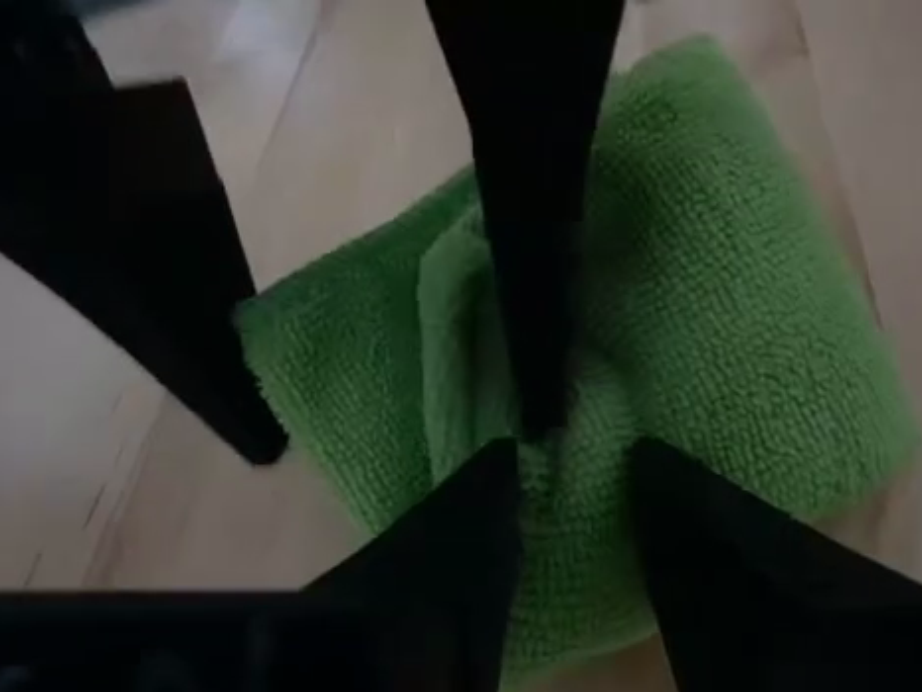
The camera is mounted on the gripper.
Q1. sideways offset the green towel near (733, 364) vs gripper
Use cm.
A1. 2.6 right

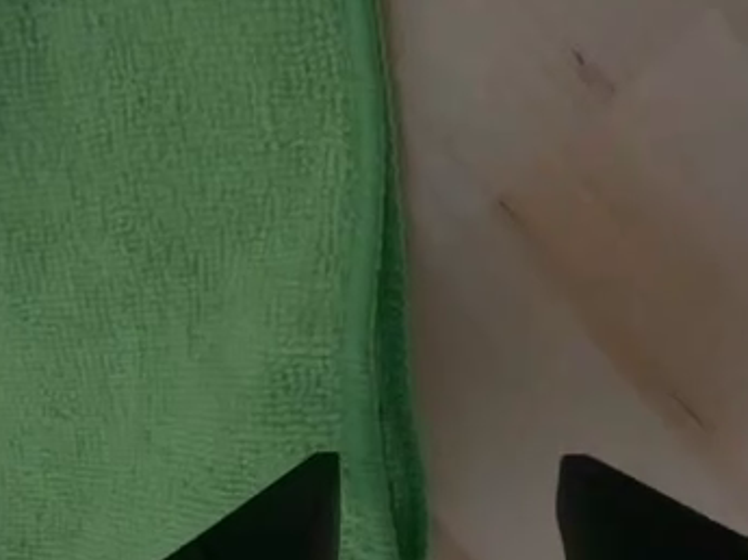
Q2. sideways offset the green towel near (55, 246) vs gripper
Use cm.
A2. 7.8 left

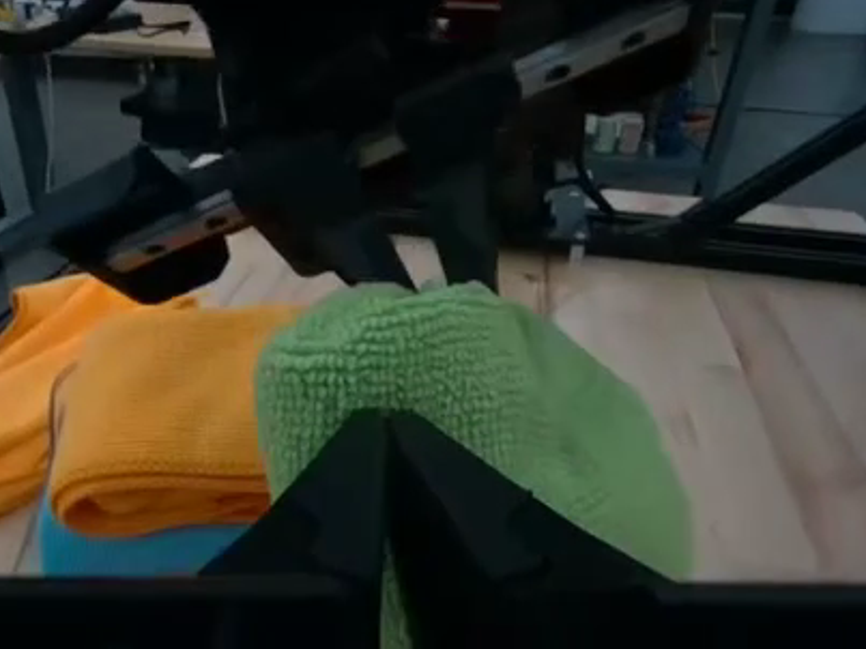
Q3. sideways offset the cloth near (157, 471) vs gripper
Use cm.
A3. 7.1 left

